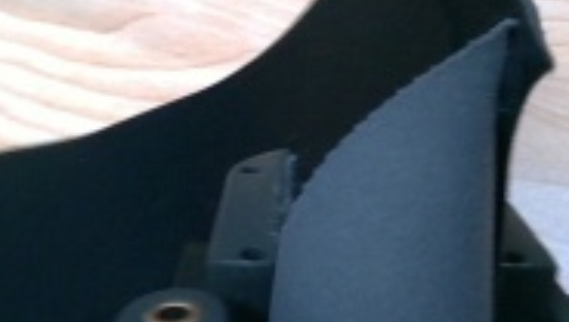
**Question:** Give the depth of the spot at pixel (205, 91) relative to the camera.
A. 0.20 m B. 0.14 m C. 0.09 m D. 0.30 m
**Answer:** A. 0.20 m

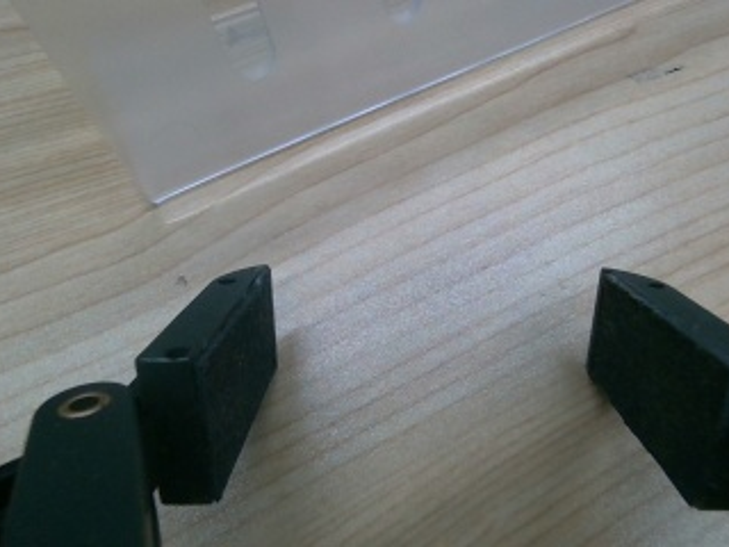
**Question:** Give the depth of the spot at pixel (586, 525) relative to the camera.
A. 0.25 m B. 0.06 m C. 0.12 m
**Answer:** C. 0.12 m

